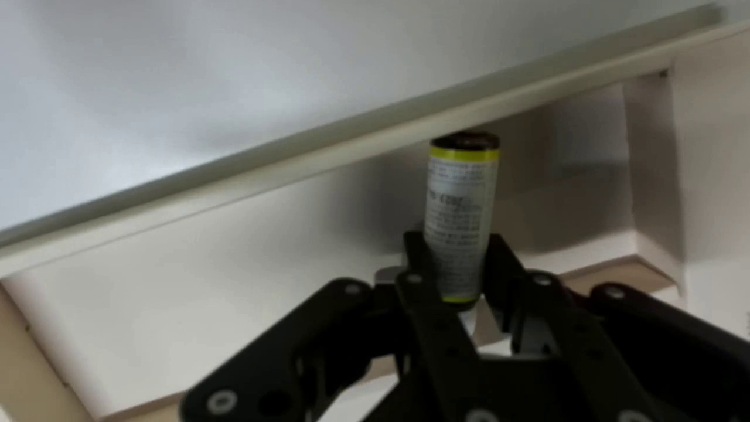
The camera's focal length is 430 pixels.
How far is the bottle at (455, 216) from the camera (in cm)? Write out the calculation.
Actual span ≈ 2.3 cm
Edges: (425, 214), (491, 220)
Span in pixels = √((491 - 425)² + (220 - 214)²) = 66 px
Depth = focal length × actual span / span in pixels = 430 × 2.3 / 66 = 15.0 cm
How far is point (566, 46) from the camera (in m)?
0.16
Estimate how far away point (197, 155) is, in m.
0.16
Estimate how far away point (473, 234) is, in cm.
15.0
